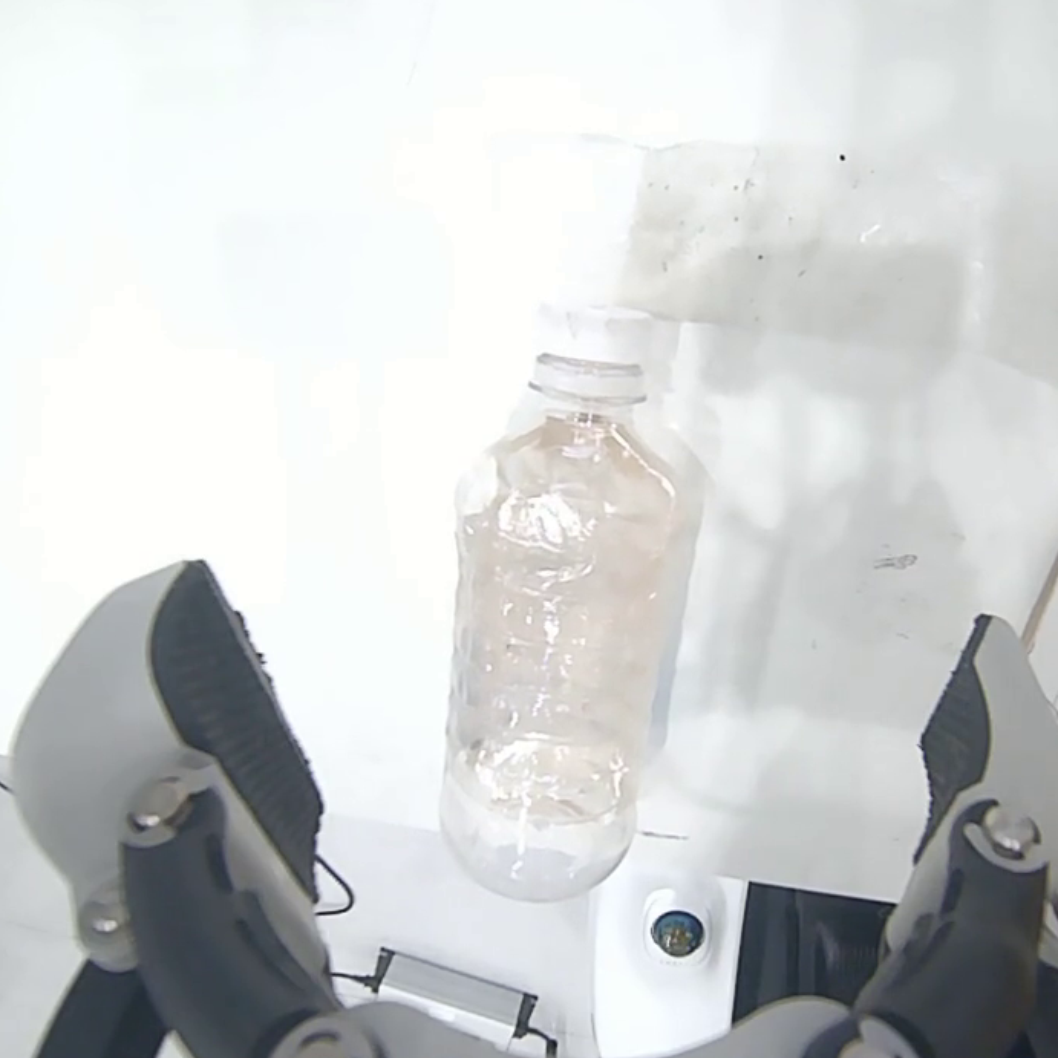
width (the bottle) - 6.3 centimetres
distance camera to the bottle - 18.7 centimetres
